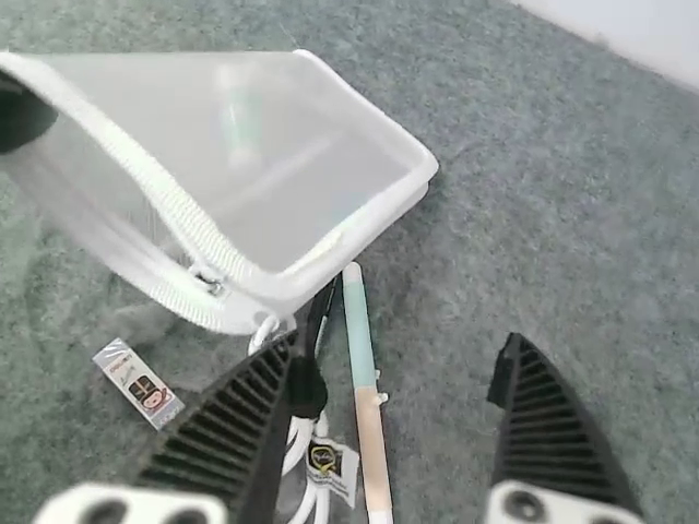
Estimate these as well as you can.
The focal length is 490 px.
Q: closest to cam between the point at (x=607, y=485) and the point at (x=66, y=285)?
[A] the point at (x=66, y=285)
[B] the point at (x=607, y=485)
A: [B]
Q: Find the distance between the point at (x=458, y=356) and the camera.
[A] 41.5cm
[B] 26.7cm
A: [B]
Q: depth from camera for the point at (x=145, y=362)
[A] 46.3cm
[B] 25.4cm
[C] 84.3cm
[D] 14.0cm
A: [B]
